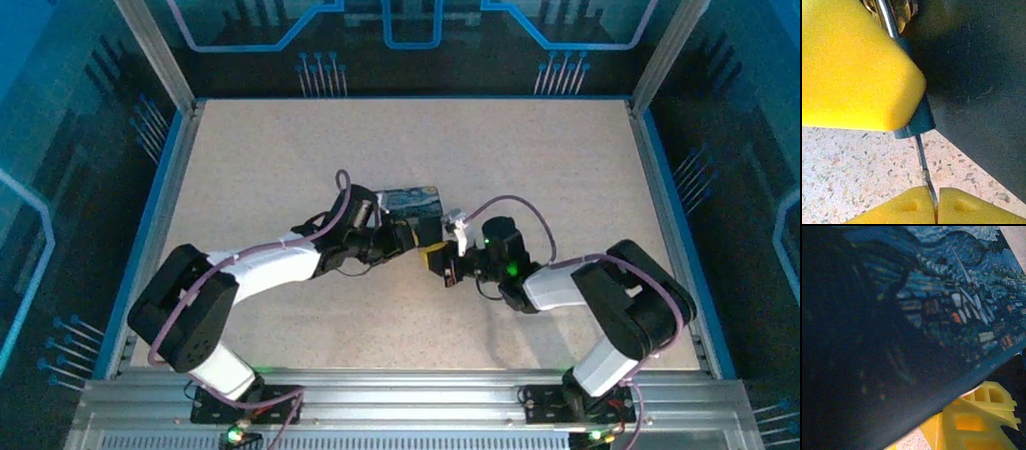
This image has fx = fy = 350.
### Distance, point (1003, 37) to the small padlock seen at (918, 119)? A rough figure will do.
3 centimetres

### Taking 20 centimetres as the threshold, is the small padlock seen at (918, 119) beyond it from the camera?
A: No
B: Yes
A

### What's the spatial distance between point (807, 72) and point (802, 193)?
A: 18 centimetres
B: 10 centimetres
C: 33 centimetres
D: 5 centimetres
A

